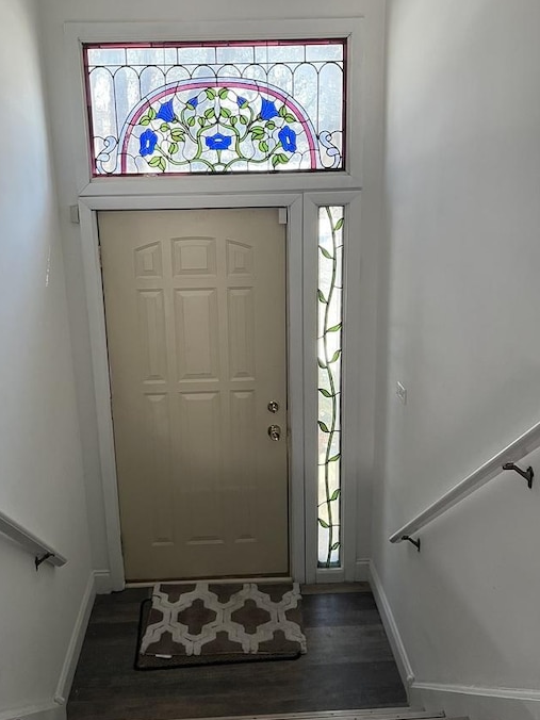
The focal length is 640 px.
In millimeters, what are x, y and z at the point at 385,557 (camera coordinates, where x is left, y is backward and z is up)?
(-573, -3281, -985)

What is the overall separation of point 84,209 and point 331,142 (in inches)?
46.7

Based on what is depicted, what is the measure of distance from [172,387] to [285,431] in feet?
2.10

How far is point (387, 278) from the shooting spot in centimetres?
294

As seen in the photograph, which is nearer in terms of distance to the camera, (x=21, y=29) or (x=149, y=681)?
(x=21, y=29)

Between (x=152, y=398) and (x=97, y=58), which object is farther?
(x=152, y=398)

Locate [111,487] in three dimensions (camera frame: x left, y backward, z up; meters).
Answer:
(0.83, -3.35, -0.66)

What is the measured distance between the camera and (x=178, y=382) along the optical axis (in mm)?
3264

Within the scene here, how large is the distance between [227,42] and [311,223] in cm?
88

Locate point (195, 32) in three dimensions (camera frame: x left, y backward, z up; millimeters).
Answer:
(321, -2669, 1414)

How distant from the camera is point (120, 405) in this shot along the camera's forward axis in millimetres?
3278

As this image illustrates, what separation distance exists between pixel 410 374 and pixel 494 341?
84 cm

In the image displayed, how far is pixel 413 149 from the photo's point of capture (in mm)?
2469

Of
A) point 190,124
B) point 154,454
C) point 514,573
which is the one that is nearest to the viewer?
point 514,573

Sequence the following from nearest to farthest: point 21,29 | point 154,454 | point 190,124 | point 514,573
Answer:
1. point 514,573
2. point 21,29
3. point 190,124
4. point 154,454

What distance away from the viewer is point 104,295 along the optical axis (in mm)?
3075

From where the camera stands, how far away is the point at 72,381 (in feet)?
10.2

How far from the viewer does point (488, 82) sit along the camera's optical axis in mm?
1775

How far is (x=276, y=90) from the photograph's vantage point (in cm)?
283

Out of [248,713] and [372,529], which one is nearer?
[248,713]

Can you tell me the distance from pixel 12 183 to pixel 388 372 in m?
1.81

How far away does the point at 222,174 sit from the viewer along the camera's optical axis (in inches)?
114

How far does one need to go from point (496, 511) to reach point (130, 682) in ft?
6.55
